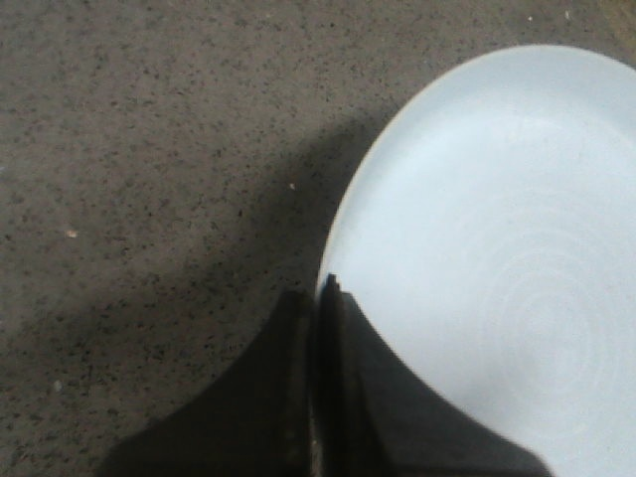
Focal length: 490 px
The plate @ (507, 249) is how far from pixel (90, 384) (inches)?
Just about 7 in.

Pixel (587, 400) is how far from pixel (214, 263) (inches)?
Just about 6 in.

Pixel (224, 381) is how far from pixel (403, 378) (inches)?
Just about 1 in.

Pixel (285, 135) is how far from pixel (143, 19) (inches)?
Just about 4 in.

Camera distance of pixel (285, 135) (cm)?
The depth is 25 cm.

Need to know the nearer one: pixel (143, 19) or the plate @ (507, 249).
Going with the plate @ (507, 249).

